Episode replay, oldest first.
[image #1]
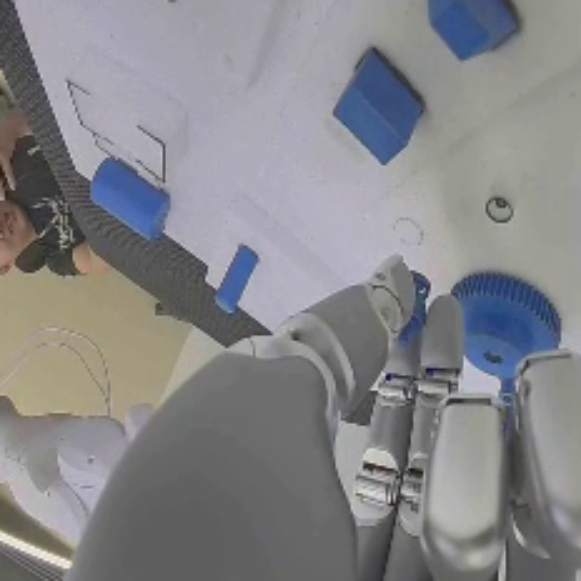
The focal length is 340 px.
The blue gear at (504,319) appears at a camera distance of 14 centimetres.
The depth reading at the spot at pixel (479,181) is 11 centimetres.
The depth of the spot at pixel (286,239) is 22 centimetres.
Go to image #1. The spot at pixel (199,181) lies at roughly 23 centimetres from the camera.
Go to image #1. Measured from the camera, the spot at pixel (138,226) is 27 centimetres away.
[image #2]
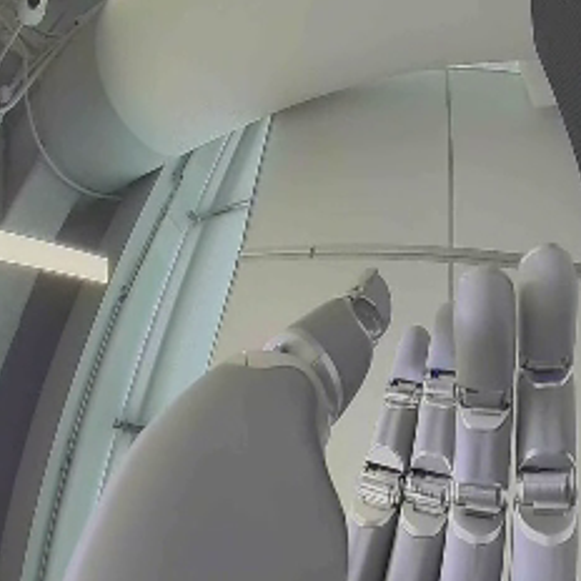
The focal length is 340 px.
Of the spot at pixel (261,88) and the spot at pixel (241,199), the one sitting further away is the spot at pixel (241,199).
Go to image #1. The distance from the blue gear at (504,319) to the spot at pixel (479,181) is 6 centimetres.
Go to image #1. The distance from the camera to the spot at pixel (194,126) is 19 centimetres.
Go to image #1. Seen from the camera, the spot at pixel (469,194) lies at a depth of 12 centimetres.
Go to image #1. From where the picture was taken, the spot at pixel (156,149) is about 18 centimetres away.
